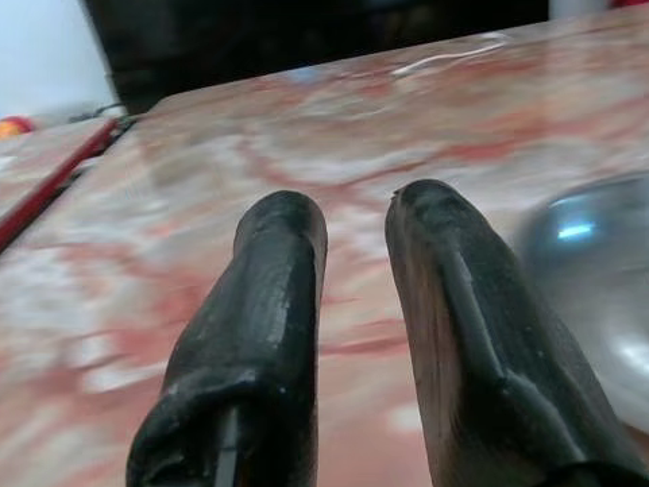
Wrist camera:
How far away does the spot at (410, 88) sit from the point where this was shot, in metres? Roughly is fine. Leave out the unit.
0.72
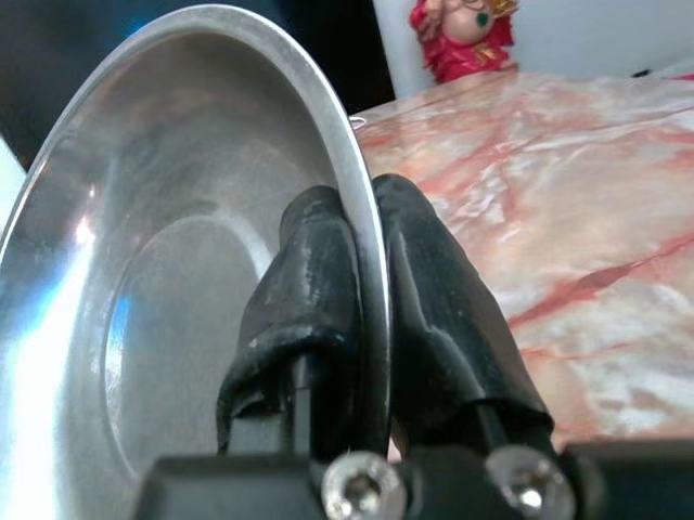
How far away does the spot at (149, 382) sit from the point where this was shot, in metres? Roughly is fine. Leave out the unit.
0.15
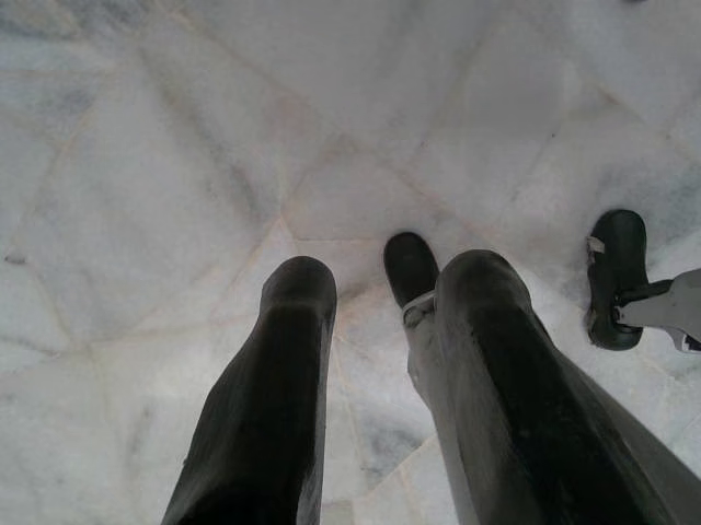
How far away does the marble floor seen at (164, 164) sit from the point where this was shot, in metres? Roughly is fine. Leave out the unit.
0.62
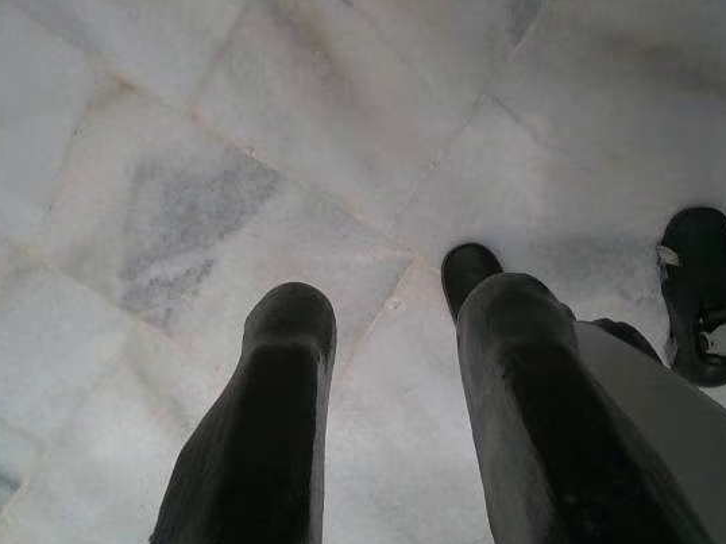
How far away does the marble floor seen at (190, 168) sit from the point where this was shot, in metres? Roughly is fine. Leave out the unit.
0.63
